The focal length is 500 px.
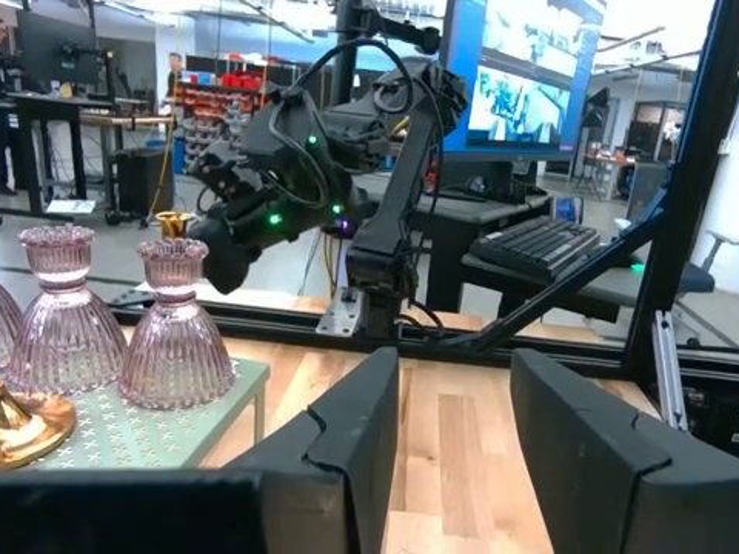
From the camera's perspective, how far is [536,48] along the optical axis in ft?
3.36

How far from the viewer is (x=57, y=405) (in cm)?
29.0

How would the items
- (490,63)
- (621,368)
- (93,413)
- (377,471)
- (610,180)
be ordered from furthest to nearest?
(610,180)
(490,63)
(621,368)
(93,413)
(377,471)

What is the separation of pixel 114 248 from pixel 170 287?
3.72 meters

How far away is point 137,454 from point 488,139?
2.964 ft

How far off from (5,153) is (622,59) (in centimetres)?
490.5

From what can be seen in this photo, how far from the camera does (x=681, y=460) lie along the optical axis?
0.06 meters

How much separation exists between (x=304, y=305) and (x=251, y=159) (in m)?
0.40

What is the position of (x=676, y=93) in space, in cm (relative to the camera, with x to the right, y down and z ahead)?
(249.9, -149.9, 383.7)

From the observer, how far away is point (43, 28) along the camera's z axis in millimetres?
3643

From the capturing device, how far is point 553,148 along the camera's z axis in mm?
1178

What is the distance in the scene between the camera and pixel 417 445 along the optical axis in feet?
1.63

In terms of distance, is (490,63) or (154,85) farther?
(154,85)

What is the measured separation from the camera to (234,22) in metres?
4.79

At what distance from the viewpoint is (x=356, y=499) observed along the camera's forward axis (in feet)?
0.21

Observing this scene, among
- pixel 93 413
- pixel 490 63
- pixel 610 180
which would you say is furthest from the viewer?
pixel 610 180

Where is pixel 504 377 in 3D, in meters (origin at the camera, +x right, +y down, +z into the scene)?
(0.177, 0.132, 0.639)

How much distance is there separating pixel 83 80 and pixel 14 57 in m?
0.46

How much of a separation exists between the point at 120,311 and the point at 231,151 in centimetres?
35.0

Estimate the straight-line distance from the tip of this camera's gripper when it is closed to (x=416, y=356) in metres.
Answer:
0.58

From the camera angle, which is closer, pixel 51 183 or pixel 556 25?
pixel 556 25

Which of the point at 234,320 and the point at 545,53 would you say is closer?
the point at 234,320

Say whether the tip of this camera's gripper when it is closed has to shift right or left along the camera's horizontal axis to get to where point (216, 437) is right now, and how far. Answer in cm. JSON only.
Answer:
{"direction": "left", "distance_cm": 10.6}

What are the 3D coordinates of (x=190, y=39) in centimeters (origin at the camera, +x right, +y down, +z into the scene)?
(-162.9, -218.0, 471.8)

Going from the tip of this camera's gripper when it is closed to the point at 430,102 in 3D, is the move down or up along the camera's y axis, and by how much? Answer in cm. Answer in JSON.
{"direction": "up", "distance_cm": 23.2}

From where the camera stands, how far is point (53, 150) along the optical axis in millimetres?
4029

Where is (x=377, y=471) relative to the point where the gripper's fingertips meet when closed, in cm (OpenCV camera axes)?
(-1.8, 1.0, -3.1)
